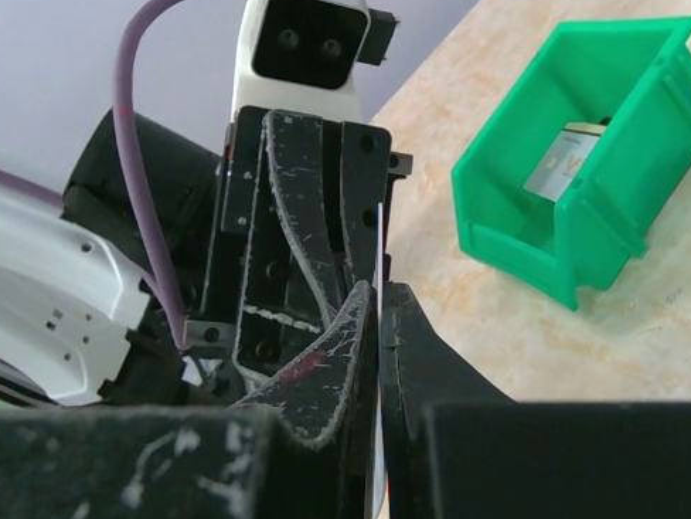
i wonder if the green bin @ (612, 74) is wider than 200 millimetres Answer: No.
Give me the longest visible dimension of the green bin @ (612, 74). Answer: 188 millimetres.
